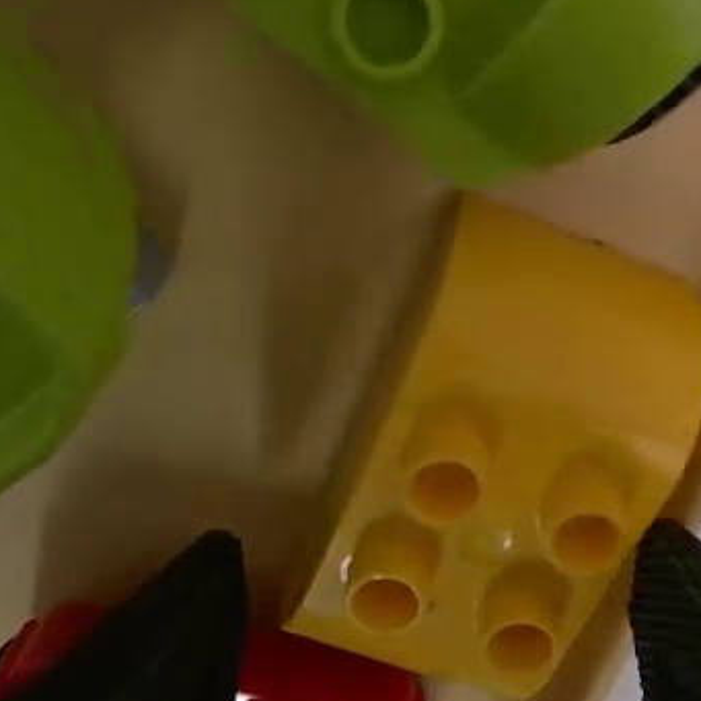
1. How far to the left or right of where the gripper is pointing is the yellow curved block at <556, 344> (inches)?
right by 0.4
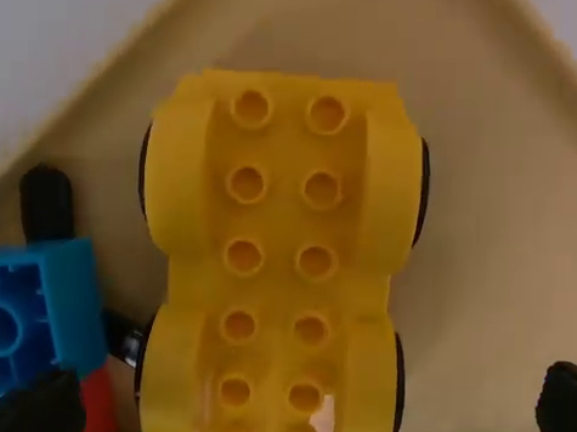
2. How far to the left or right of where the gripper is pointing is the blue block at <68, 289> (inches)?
left by 2.3
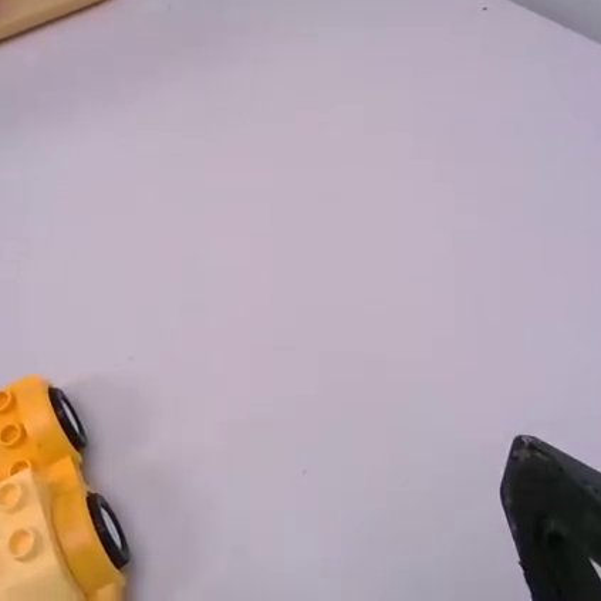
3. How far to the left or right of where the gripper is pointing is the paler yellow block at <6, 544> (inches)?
left by 2.8
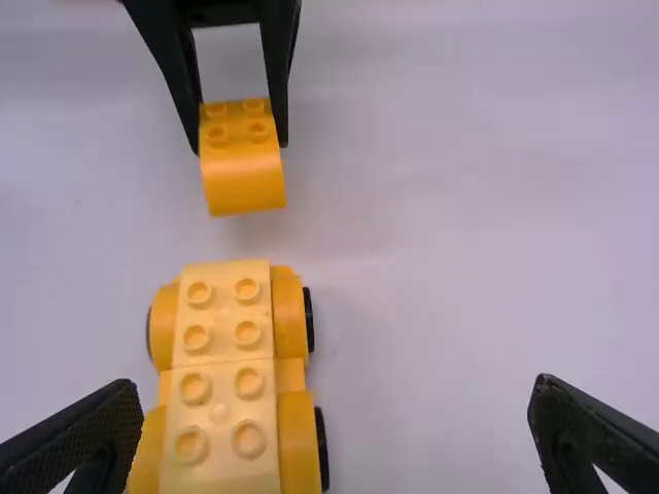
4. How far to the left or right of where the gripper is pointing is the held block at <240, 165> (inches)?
left by 1.4
